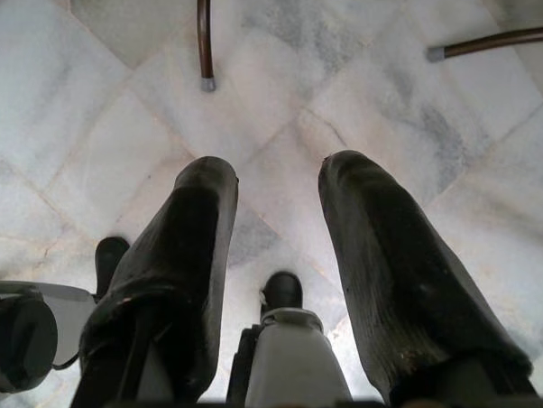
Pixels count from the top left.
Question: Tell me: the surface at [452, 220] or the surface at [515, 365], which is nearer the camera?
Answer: the surface at [515, 365]

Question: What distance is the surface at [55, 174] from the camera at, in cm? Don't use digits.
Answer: sixty-eight centimetres

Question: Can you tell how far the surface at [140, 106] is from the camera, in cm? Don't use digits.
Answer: sixty-seven centimetres

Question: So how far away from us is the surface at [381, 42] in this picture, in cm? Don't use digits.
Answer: sixty-six centimetres

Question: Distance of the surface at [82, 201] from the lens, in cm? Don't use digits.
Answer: sixty-seven centimetres

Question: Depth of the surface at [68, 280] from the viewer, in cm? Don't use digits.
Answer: sixty-eight centimetres

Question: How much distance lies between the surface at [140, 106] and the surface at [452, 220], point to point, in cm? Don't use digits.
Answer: sixty centimetres

